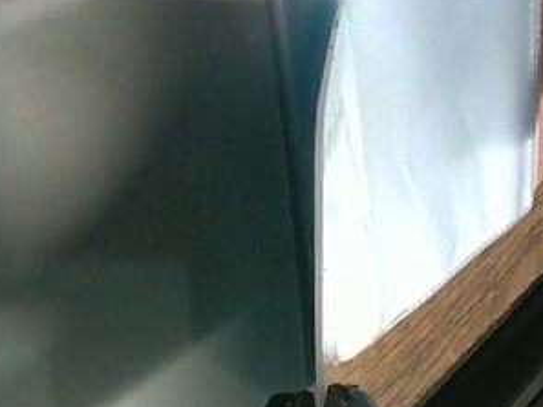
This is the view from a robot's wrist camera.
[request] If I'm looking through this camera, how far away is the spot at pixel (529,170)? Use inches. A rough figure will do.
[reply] Somewhere near 7 in.
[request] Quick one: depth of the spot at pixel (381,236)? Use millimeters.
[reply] About 139 mm.
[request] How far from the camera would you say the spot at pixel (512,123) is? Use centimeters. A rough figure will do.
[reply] Its depth is about 16 cm.
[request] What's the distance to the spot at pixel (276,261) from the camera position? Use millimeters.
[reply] The spot at pixel (276,261) sits about 115 mm away.
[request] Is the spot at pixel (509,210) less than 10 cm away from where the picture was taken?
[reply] No
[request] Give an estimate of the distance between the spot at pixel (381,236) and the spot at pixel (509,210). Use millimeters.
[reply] It comes to 48 mm.
